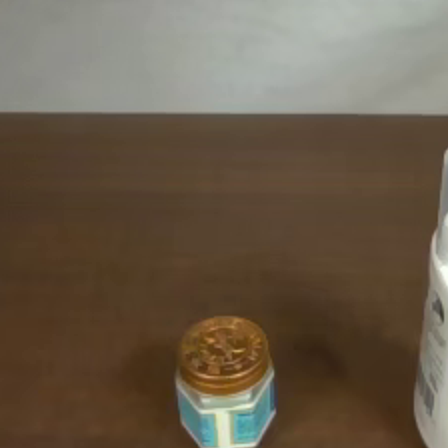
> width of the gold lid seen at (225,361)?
Around 3.8 cm
